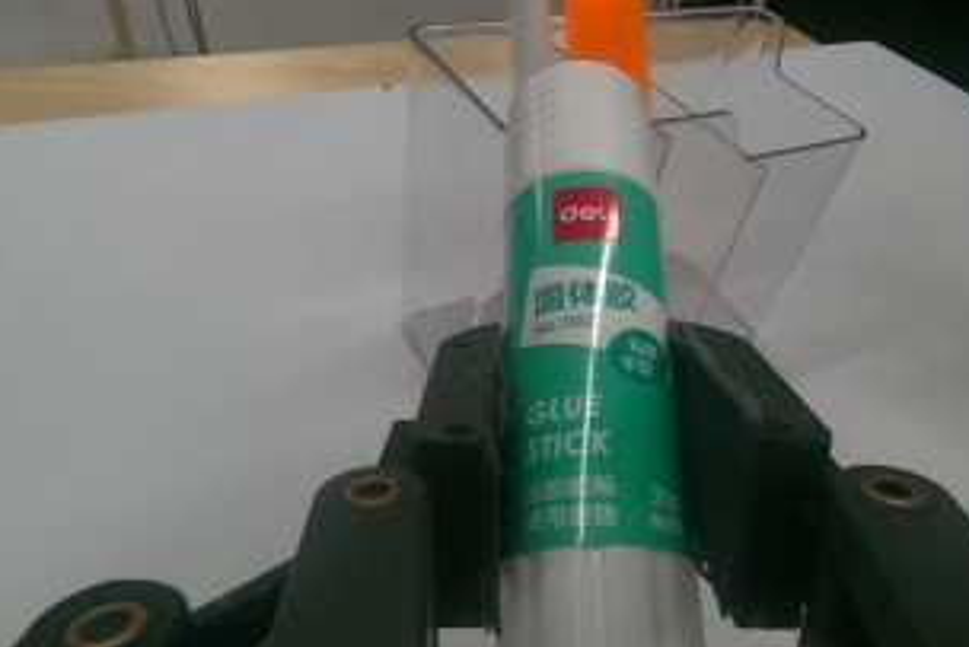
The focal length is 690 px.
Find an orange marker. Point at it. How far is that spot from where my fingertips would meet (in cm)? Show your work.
Where the fingertips would meet: pixel (578, 385), depth ≈ 11.2 cm
Orange marker: pixel (607, 27), depth ≈ 18.5 cm
Forward = object depth - fingertip depth = 18.5 - 11.2 = 7.3 cm
Right of the fingertips ≈ 1.4 cm
Down from the fingertips ≈ -9.5 cm
Straight-line distance = √(forward² + right² + down²) = √(7.3² + 1.4² + (-9.5)²) = 12.1 cm
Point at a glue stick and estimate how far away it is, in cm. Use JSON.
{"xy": [604, 635], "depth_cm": 7.1}
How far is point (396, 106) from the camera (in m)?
0.361
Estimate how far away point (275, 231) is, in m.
0.275
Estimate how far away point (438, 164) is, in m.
0.181
